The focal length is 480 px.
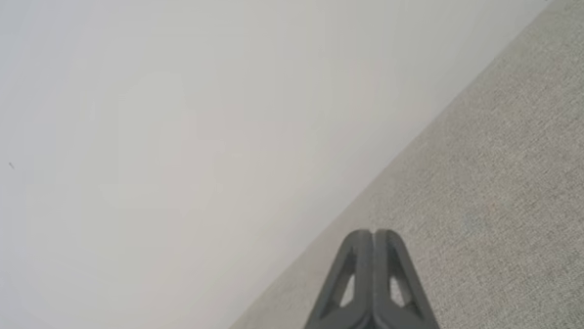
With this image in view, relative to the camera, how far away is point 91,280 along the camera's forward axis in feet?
2.656

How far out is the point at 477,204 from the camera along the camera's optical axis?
28.8 centimetres

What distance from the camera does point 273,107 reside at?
65.0 centimetres

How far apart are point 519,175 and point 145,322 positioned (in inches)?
27.87

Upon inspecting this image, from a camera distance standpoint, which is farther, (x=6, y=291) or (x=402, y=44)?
(x=6, y=291)

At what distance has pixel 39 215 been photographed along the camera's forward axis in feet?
2.546

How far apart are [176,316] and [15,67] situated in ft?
1.425

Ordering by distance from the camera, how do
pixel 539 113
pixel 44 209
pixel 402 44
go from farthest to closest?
pixel 44 209 > pixel 402 44 > pixel 539 113

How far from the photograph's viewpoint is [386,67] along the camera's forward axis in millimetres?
606

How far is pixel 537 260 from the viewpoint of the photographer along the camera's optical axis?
224 mm

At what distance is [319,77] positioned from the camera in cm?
62.4

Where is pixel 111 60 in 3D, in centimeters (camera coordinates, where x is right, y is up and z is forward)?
(-22.2, 13.0, 64.1)

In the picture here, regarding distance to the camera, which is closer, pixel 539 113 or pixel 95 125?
pixel 539 113

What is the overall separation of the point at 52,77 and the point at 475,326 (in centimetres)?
61.0

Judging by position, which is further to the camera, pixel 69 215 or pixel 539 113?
pixel 69 215

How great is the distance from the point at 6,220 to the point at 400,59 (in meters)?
0.627

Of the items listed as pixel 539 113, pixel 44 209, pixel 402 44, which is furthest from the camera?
pixel 44 209

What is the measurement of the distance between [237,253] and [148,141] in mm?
220

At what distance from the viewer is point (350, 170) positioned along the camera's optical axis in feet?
2.251

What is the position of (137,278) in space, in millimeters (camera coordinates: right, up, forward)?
(-237, -178, 799)

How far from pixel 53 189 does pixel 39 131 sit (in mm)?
92

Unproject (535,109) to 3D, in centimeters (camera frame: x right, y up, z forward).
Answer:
(15.5, 3.5, 29.0)

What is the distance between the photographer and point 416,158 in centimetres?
40.5
